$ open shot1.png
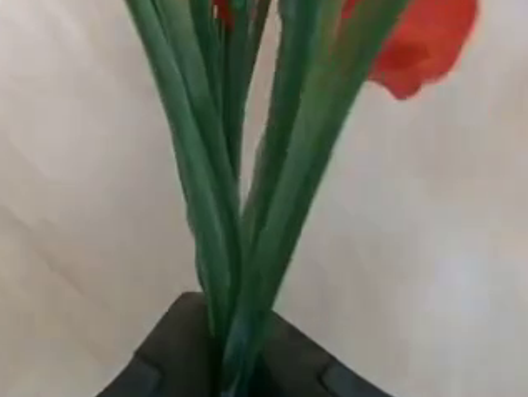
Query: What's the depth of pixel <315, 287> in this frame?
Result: 0.153 meters.
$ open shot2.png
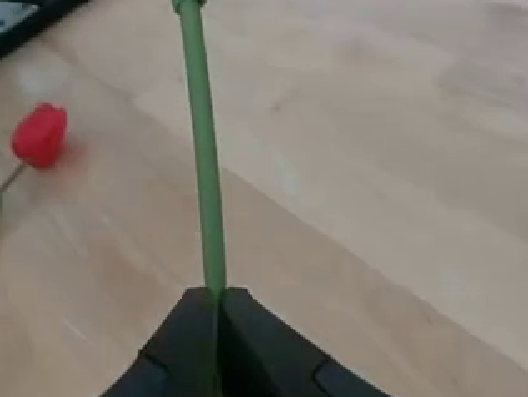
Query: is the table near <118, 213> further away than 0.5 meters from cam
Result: No.
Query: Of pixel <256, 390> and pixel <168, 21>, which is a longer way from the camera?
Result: Pixel <168, 21>.
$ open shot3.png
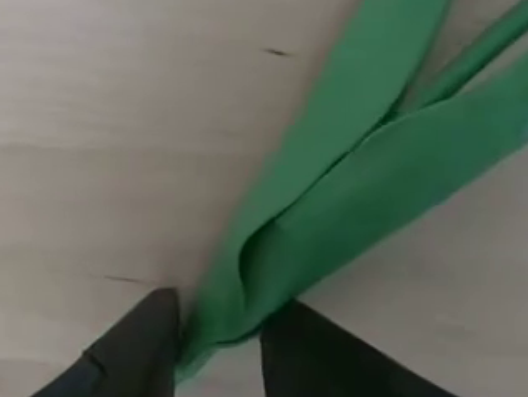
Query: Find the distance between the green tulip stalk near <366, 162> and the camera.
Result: 0.100 meters.
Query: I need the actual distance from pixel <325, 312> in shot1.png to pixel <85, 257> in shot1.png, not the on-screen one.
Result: 0.068 meters.
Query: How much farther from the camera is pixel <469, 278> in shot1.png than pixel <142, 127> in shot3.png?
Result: 0.057 meters.
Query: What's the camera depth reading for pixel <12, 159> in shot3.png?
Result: 0.102 meters.
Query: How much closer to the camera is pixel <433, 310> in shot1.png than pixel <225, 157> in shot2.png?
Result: 0.154 meters.
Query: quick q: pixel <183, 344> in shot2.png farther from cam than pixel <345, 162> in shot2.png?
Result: No.
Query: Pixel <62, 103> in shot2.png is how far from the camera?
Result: 0.408 meters.
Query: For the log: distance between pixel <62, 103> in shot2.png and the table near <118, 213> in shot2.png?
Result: 0.153 meters.
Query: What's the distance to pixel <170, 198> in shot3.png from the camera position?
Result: 0.109 meters.
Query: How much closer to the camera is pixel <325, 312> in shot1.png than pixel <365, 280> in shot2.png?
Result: 0.083 meters.
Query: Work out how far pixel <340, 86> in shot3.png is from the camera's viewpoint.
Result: 0.099 meters.
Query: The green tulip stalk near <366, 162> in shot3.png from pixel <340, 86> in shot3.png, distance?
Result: 0.014 meters.
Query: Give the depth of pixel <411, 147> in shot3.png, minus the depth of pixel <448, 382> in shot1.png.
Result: -0.060 meters.
